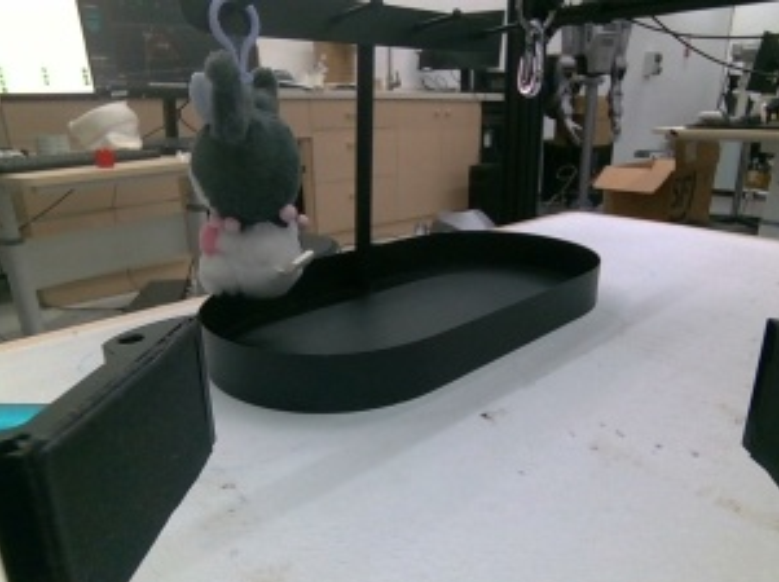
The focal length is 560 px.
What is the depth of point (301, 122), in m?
2.760
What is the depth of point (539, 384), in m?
0.289
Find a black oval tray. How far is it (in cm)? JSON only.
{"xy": [397, 316], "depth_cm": 37.9}
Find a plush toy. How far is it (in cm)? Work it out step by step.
Pixel: (244, 159)
Endpoints: (244, 74), (256, 296)
Span in pixels = sqrt((256 - 244)^2 + (296 - 74)^2) = 222 px
Real span: about 11.8 cm
Distance from the camera = focal length * real span / span in pixels = 560 * 11.8 / 222 = 29.8 cm
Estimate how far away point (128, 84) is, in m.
1.665
